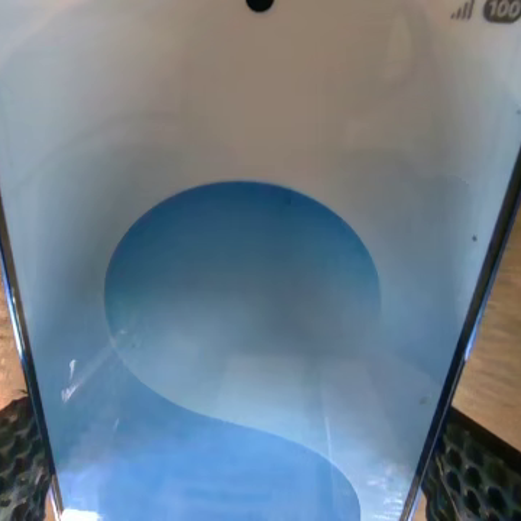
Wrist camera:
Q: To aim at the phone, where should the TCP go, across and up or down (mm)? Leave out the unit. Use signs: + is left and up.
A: [-2, 57]
